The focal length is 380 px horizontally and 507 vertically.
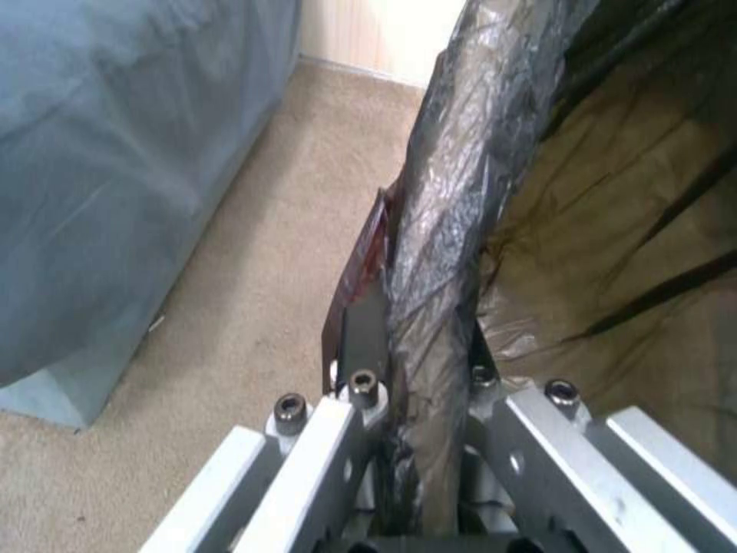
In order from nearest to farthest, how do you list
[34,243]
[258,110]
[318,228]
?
[34,243]
[258,110]
[318,228]

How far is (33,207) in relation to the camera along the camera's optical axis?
0.601 feet

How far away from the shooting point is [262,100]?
474mm

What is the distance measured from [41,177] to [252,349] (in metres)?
0.316

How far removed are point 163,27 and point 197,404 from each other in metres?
0.302

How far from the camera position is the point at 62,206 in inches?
7.79

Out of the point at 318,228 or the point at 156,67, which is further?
the point at 318,228

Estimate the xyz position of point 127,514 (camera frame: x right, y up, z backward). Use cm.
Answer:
(-24.0, -17.4, -37.0)

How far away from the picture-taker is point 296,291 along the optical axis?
1.773ft

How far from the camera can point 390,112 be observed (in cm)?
81.2

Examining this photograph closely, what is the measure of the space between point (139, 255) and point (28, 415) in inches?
11.01

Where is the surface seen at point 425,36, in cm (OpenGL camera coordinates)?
(12.6, 40.1, -81.4)

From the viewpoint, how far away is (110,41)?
22.9 centimetres

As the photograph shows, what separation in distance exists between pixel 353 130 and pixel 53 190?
611 mm

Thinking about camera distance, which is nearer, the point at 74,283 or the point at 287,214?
the point at 74,283

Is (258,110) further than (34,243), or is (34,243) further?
(258,110)

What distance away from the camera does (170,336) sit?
475 mm

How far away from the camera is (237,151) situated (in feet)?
1.372

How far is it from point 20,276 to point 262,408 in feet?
0.954

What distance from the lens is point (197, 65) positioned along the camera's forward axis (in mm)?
313

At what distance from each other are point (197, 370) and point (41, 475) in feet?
0.531

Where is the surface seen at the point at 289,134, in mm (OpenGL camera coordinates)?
(-151, 213, -720)

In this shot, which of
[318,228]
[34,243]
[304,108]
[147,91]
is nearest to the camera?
[34,243]
